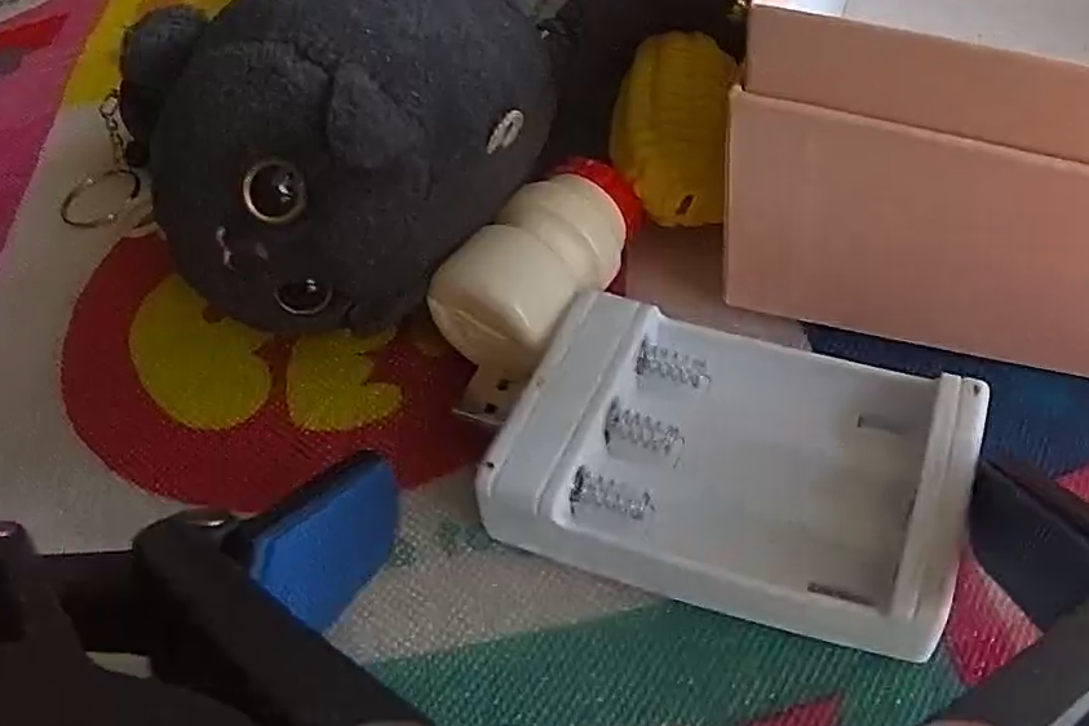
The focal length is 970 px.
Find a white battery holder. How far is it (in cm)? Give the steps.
Pixel: (742, 482)
Opposite edges: (505, 419), (967, 527)
Size in the image = √((967 − 505)² + (527 − 419)²) = 474 px
Physical size ≈ 7.4 cm
Depth = focal length × physical size ÷ size in the image = 970 × 7.4 ÷ 474 = 15.1 cm
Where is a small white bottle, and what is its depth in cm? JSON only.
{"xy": [528, 262], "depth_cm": 17.2}
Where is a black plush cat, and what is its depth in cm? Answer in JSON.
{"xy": [354, 140], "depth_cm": 14.7}
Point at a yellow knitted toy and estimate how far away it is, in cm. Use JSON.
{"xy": [671, 114], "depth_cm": 19.8}
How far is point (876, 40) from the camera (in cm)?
14.2
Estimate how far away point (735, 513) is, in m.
0.149
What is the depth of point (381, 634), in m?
0.142
